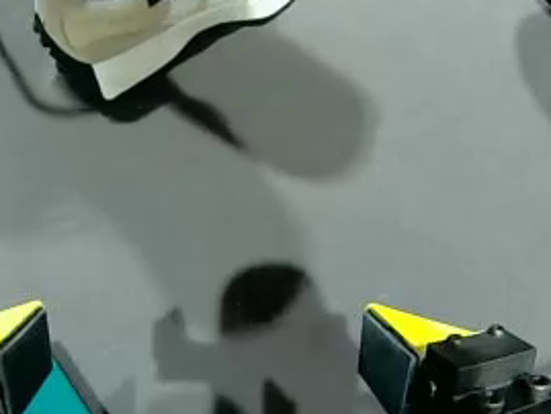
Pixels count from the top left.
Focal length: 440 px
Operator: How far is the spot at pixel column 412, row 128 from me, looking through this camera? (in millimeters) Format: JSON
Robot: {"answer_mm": 341}
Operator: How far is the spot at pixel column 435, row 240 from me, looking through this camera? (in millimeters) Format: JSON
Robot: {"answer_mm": 316}
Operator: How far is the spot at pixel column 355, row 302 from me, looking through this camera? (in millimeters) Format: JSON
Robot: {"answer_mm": 299}
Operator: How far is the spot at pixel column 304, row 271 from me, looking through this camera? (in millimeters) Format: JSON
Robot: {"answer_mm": 302}
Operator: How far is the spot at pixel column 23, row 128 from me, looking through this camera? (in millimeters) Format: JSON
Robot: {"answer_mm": 312}
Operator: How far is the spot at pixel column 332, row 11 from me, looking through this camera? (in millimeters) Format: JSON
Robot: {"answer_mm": 368}
